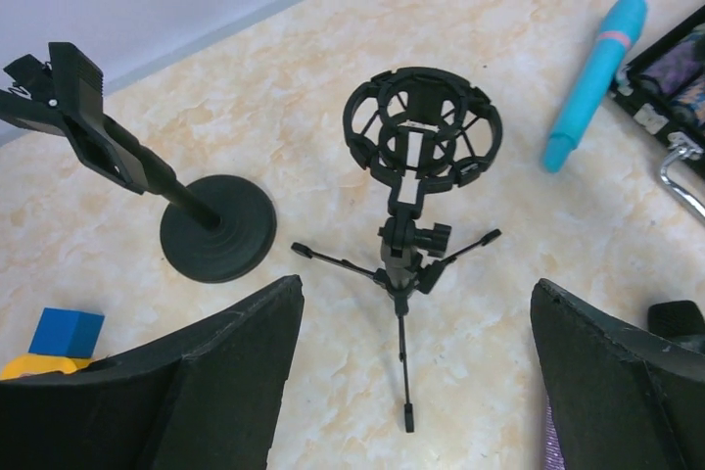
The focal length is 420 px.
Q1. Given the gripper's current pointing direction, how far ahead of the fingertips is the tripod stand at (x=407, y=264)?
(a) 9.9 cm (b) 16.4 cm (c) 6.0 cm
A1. c

